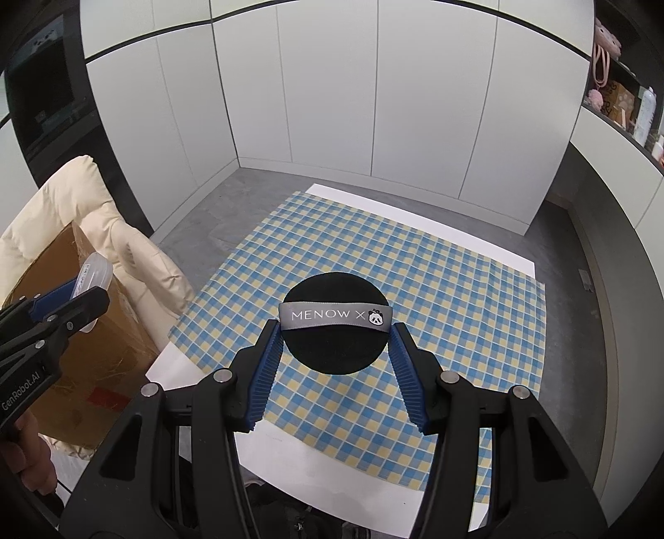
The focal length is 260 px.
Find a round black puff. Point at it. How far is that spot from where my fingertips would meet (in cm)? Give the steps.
Where the fingertips would meet: pixel (334, 331), depth ≈ 12.9 cm
Round black puff: pixel (335, 336), depth ≈ 11.0 cm
Forward = object depth − fingertip depth = 11.0 − 12.9 = -1.9 cm
Right of the fingertips ≈ 0.0 cm
Down from the fingertips ≈ -0.3 cm
Total distance = √(forward² + right² + down²) = √((-1.9)² + 0.0² + (-0.3)²) = 1.9 cm
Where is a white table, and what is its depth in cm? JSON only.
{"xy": [290, 456], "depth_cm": 24.4}
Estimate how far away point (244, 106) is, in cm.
119.8
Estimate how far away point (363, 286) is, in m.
0.12
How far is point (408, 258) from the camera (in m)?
0.44
